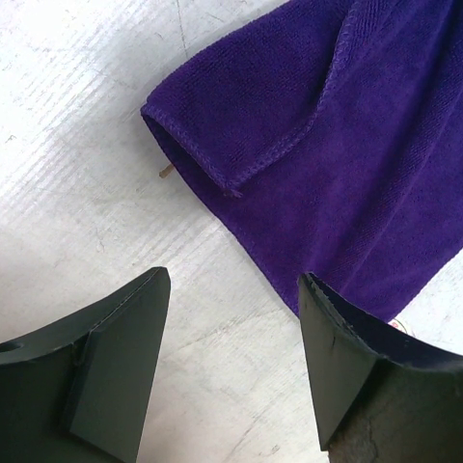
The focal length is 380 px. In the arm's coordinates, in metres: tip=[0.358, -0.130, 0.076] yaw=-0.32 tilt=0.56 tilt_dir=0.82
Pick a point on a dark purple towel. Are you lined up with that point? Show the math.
Dark purple towel: at (355, 135)
Going straight down, the gripper lands at: (208, 225)
Gap right in the image ≈ 0.080 m
Gap up in the image ≈ 0.047 m
Image right, in the arm's axes = (cos(yaw), sin(yaw)) = (cos(-0.32), sin(-0.32)) = (0.949, -0.315)
Image up, in the arm's axes = (-sin(yaw), cos(yaw)) = (0.315, 0.949)
Move = gap right × image right + gap up × image up = 0.080 × (0.949, -0.315) + 0.047 × (0.315, 0.949) = (0.091, 0.019) m
New position = tip + move = (0.358, -0.130) + (0.091, 0.019) = (0.449, -0.111) m
Distance to move = √(0.091² + 0.019²) = 0.093 m
Lined up (within 0.02 m)? 0.093 ≥ 0.02, so no
